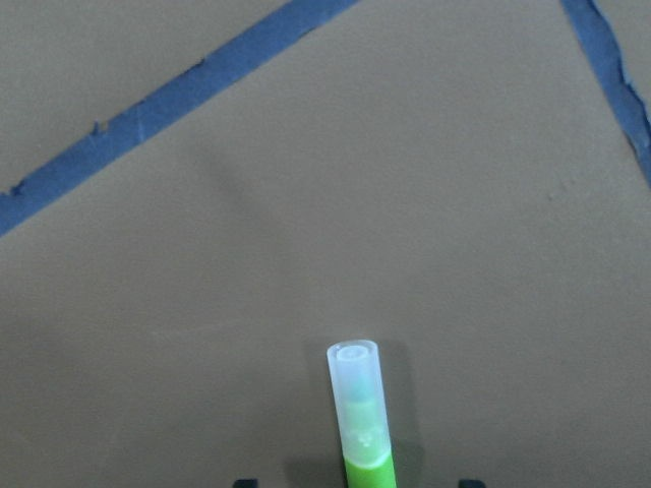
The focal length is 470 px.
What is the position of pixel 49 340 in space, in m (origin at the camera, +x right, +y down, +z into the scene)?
(-0.086, 0.029, 0.148)

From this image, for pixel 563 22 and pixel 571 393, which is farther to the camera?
pixel 571 393

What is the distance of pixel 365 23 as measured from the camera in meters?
0.14

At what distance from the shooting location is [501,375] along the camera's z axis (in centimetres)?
15.7

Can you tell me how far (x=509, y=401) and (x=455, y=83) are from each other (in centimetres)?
10.4

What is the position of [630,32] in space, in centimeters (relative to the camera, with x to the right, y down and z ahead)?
(9.0, -6.4, 14.0)

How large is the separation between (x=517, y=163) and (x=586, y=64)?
0.04 metres

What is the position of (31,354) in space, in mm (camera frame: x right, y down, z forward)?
(-93, 34, 148)

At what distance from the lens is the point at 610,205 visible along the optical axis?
0.486 ft

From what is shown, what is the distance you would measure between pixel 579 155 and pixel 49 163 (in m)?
0.16

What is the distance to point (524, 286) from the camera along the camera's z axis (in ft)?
0.50

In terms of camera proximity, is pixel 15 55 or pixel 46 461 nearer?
pixel 15 55

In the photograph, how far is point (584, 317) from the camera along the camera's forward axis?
155 millimetres

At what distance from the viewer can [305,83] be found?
0.14 meters

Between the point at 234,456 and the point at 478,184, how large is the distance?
11.9 cm

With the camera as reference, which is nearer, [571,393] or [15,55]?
[15,55]

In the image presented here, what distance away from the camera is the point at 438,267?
0.15 meters

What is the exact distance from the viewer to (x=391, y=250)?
0.15 meters

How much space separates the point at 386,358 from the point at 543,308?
0.05 metres

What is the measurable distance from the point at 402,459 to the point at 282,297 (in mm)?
70

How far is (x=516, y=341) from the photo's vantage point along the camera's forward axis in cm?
15.5
